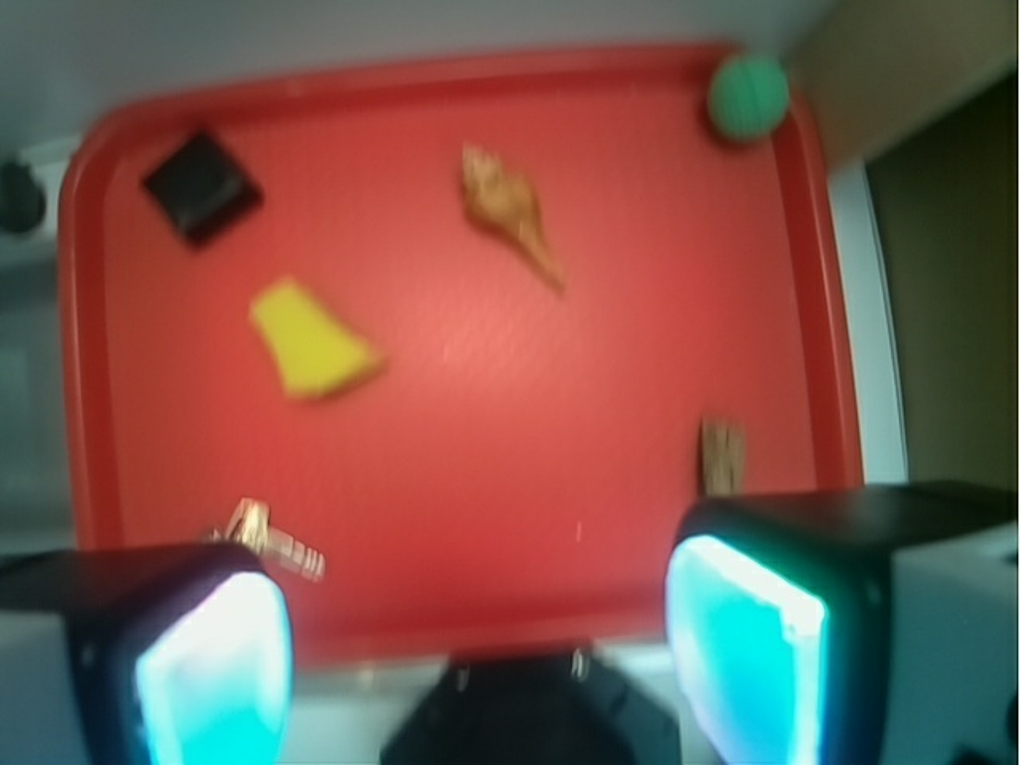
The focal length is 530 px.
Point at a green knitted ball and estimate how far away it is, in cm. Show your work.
Location: (749, 91)
Endpoints: (749, 56), (749, 139)
Size in pixels = 139 − 56 = 83 px
Actual size ≈ 4.1 cm
Distance from the camera = focal length × actual size ÷ size in pixels = 530 × 4.1 ÷ 83 = 26.2 cm
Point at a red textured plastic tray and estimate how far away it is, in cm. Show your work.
Location: (490, 494)
Endpoints: (68, 393), (844, 322)
Size in pixels = √((844 − 68)² + (393 − 322)²) = 779 px
Actual size ≈ 41.5 cm
Distance from the camera = focal length × actual size ÷ size in pixels = 530 × 41.5 ÷ 779 = 28.2 cm
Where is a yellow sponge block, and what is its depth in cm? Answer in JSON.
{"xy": [321, 357], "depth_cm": 25.8}
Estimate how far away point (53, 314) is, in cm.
28.8
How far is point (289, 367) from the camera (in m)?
0.257
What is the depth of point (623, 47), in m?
0.273
